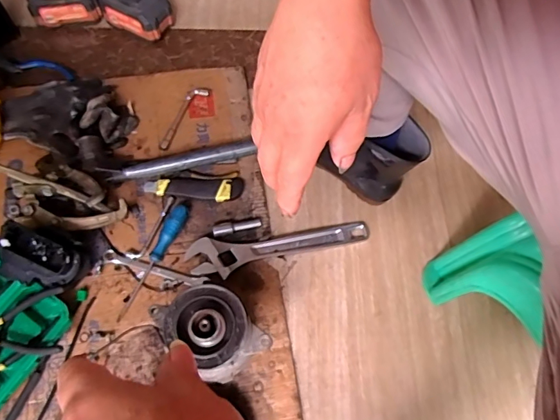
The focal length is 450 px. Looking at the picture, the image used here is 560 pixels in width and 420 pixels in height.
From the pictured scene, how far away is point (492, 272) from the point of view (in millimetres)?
553

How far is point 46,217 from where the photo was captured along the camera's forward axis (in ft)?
2.26

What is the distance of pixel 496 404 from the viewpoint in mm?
641

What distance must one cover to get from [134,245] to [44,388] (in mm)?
235

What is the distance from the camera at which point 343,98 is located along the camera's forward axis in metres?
0.27

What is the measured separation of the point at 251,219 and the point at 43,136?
1.307 ft

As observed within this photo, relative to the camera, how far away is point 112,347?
2.118ft

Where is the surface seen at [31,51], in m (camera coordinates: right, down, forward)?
(-0.494, -0.314, 0.871)

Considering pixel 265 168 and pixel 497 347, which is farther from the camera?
pixel 497 347

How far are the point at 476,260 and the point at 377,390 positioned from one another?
0.23 meters

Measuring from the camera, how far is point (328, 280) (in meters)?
0.71

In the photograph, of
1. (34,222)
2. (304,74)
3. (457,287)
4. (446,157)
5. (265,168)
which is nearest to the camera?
(304,74)

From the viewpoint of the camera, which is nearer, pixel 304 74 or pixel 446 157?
pixel 304 74

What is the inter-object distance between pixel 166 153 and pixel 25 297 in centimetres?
31.5

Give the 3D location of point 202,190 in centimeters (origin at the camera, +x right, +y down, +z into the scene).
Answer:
(-12.9, -3.2, 73.9)

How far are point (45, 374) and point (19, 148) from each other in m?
0.39

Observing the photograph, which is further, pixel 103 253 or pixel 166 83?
pixel 166 83

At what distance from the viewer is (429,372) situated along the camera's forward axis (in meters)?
0.66

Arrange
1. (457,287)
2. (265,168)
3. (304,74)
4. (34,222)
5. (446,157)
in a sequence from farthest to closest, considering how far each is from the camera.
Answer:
(446,157) → (34,222) → (457,287) → (265,168) → (304,74)

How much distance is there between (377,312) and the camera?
2.281 feet

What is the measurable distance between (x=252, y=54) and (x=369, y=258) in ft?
1.56

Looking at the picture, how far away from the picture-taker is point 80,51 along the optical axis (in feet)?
2.90

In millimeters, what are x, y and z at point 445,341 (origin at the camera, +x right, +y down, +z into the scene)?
(248, 197, 680)
